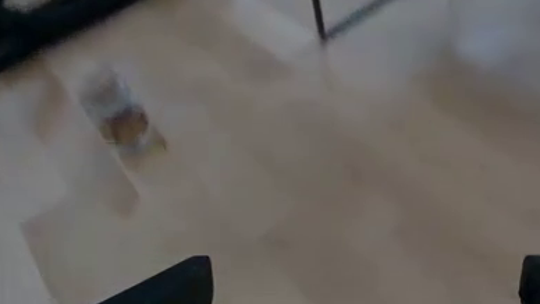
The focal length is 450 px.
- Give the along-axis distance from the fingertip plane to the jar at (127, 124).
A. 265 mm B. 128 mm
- A
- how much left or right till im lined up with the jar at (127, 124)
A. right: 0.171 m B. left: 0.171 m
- B
